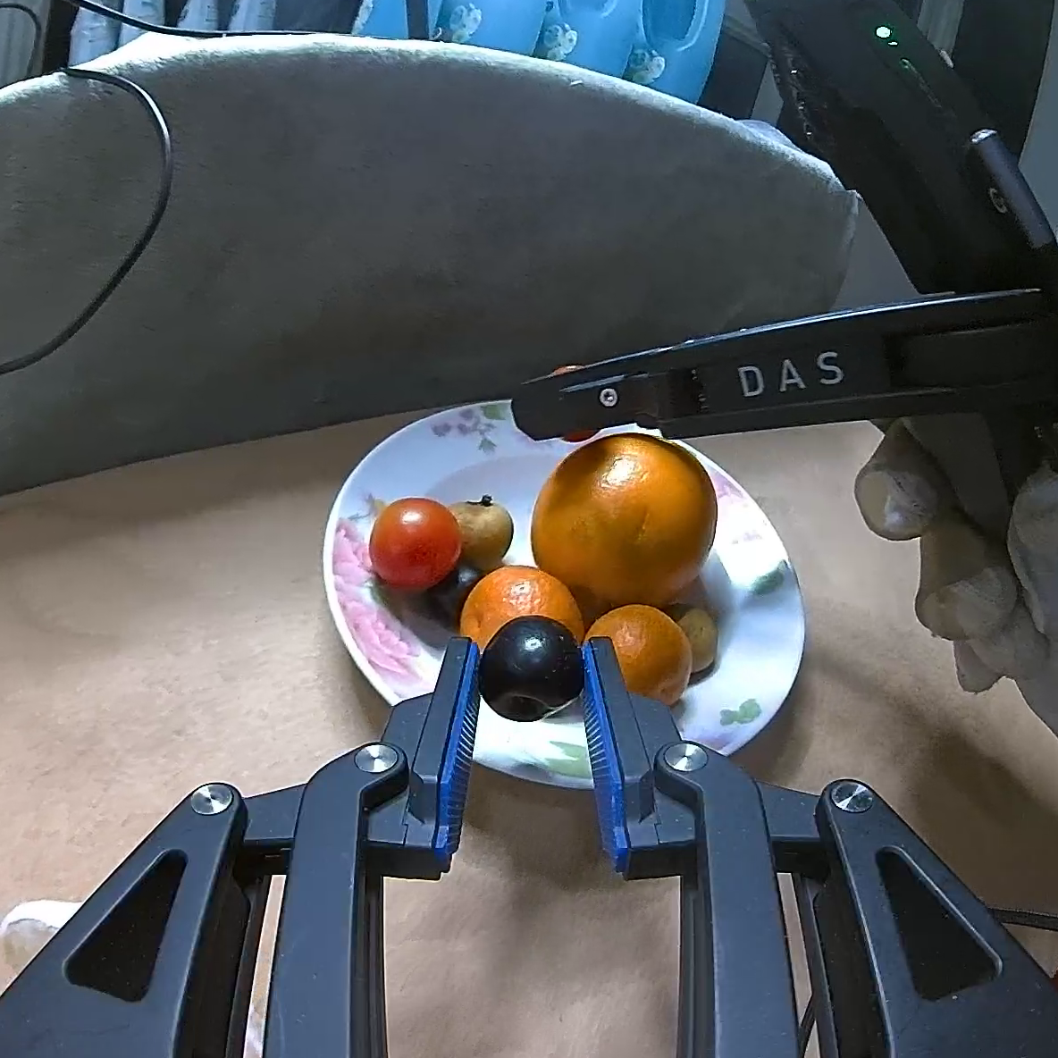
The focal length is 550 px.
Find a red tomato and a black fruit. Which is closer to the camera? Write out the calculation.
Red tomato: pixel (415, 545), depth ≈ 16.7 cm
Black fruit: pixel (529, 675), depth ≈ 10.6 cm
Comparison: 10.6 < 16.7
Closer to the camera: black fruit
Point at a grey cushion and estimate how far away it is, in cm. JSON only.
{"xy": [390, 227], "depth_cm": 20.8}
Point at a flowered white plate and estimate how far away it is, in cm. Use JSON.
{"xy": [464, 453], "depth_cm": 23.5}
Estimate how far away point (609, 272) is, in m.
0.276
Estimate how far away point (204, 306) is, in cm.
19.0
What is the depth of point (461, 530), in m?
0.195
